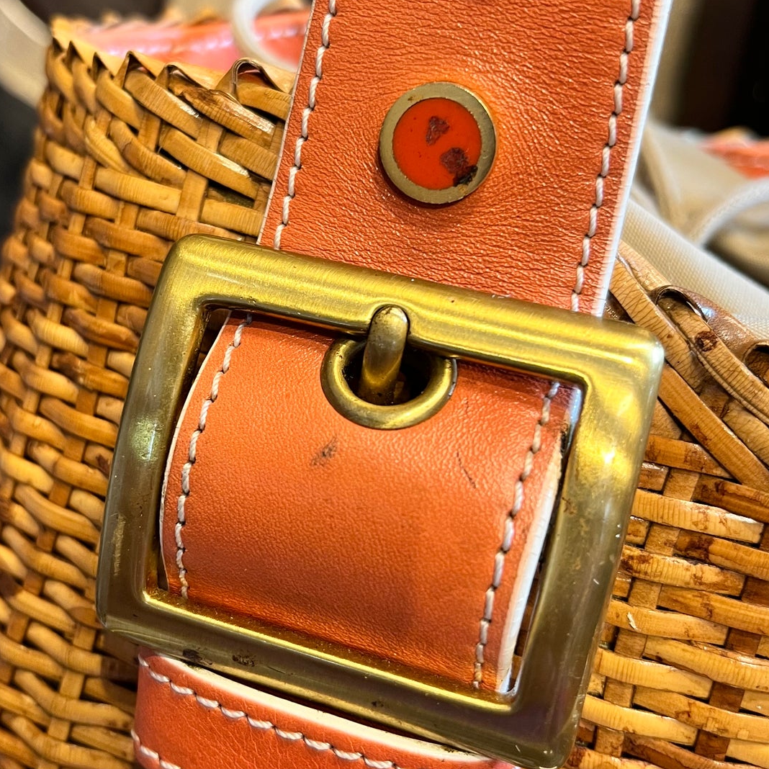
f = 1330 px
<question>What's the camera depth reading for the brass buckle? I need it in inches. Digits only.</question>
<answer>6.1</answer>
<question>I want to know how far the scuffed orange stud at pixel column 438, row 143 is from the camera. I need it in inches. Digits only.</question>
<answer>6.3</answer>
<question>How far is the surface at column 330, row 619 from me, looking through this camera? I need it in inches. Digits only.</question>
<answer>6.3</answer>
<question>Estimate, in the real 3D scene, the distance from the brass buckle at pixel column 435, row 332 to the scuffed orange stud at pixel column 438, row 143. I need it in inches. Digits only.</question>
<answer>0.9</answer>
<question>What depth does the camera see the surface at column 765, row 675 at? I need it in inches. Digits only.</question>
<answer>6.4</answer>
